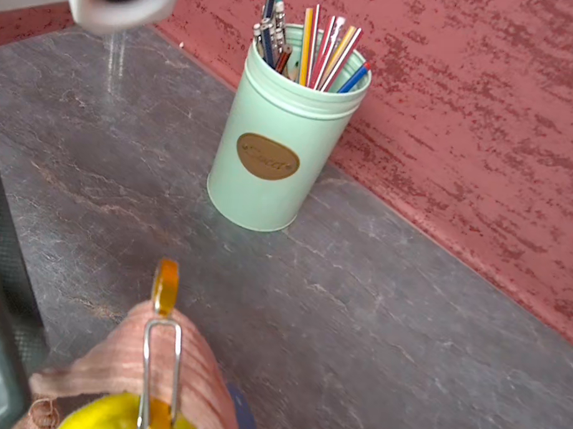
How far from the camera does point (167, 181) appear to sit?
44.8cm

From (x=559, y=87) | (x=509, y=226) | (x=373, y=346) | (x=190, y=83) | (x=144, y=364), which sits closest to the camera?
(x=144, y=364)

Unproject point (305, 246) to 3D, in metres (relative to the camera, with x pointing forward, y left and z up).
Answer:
(0.463, -0.015, -0.032)

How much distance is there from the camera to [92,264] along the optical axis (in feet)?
1.136

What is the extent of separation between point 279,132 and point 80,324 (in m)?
0.224

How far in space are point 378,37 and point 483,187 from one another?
18.5 centimetres

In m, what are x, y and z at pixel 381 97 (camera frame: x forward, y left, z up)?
(0.544, -0.098, 0.123)

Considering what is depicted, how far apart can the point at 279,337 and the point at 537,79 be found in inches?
12.33

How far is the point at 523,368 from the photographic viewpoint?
467mm

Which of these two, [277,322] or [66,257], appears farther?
[277,322]

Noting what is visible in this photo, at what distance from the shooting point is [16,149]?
393mm

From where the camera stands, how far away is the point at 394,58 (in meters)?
0.518

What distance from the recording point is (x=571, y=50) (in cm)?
44.4

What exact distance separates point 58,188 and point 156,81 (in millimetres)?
233

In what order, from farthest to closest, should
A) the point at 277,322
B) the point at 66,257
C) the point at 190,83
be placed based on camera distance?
the point at 190,83, the point at 277,322, the point at 66,257

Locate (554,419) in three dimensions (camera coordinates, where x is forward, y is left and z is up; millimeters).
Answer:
(441, -218, -168)

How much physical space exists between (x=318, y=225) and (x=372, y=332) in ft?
0.398

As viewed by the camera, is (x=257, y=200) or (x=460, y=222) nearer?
(x=257, y=200)

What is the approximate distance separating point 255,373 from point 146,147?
26.8 centimetres

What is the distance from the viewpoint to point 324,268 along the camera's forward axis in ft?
1.490

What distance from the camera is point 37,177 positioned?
15.05 inches

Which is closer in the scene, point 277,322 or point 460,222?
point 277,322

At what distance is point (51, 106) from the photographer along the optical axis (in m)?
0.456
